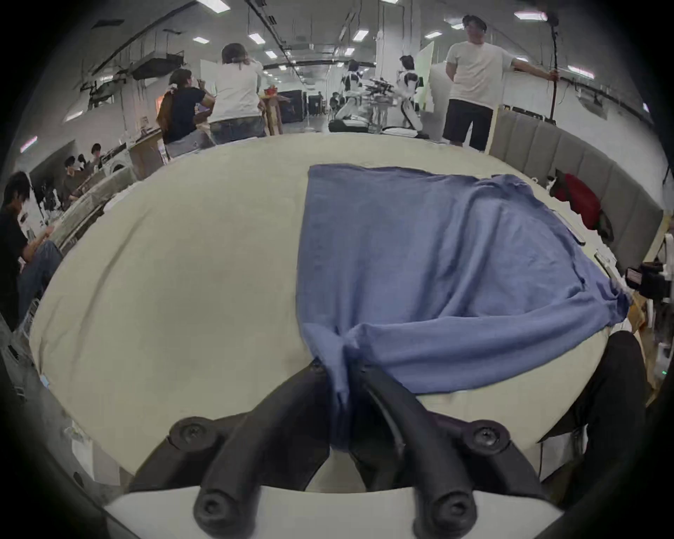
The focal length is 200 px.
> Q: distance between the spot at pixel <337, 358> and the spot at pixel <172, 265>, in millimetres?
Estimated: 218mm.
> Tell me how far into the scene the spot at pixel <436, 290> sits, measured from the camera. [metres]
About 0.158m.
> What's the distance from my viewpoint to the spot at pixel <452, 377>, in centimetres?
I'd estimate 10.9cm.
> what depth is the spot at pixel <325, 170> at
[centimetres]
It's about 36.1cm away.
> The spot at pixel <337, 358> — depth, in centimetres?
Maybe 10.5cm.
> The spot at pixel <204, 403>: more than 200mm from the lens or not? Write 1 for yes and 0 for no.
0
